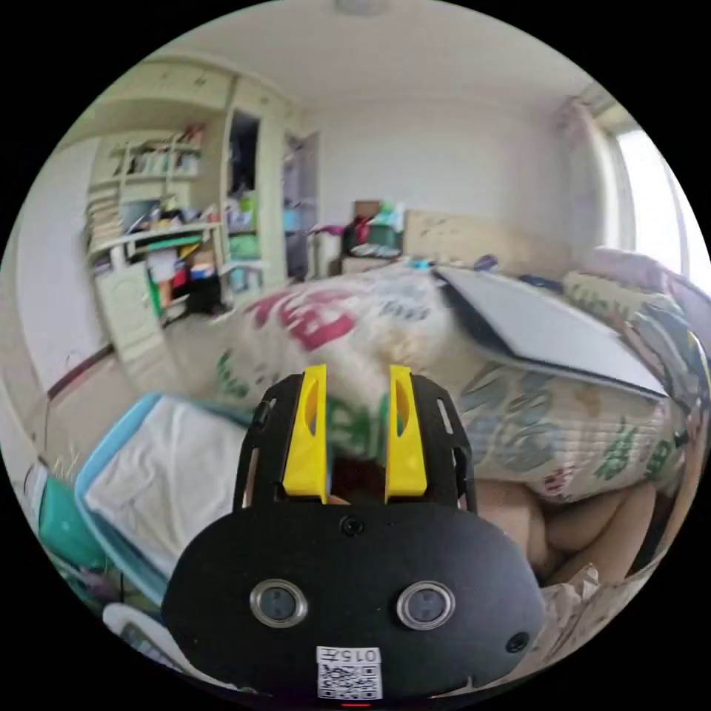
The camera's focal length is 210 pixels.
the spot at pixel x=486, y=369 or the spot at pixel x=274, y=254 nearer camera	the spot at pixel x=486, y=369
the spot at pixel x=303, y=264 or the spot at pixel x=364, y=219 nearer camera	the spot at pixel x=364, y=219
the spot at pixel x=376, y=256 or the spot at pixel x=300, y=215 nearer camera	the spot at pixel x=376, y=256
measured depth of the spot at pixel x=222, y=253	8.3 ft
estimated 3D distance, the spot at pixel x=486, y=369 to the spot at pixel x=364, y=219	12.3 ft
